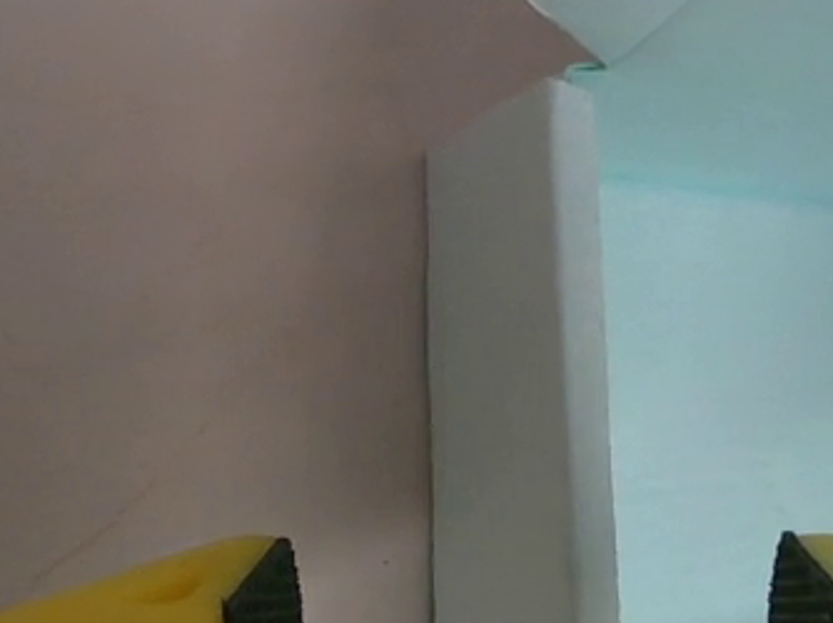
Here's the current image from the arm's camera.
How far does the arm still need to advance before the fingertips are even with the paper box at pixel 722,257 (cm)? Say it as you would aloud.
Nine centimetres.
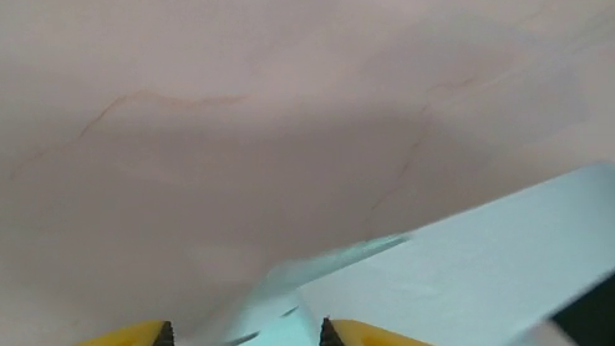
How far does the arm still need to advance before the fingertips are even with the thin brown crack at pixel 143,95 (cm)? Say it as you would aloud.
Sixteen centimetres.
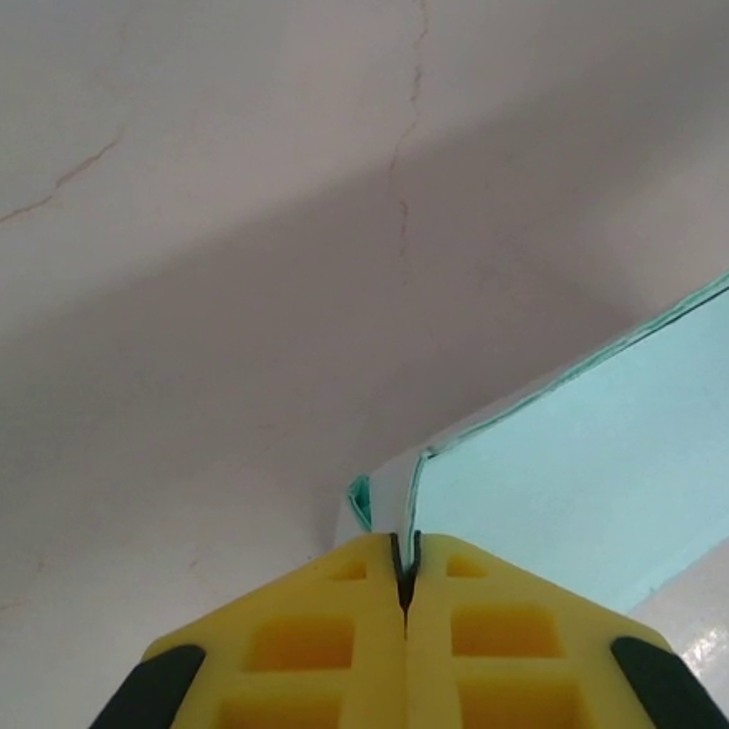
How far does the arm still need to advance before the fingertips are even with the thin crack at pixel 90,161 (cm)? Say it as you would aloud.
Sixteen centimetres.
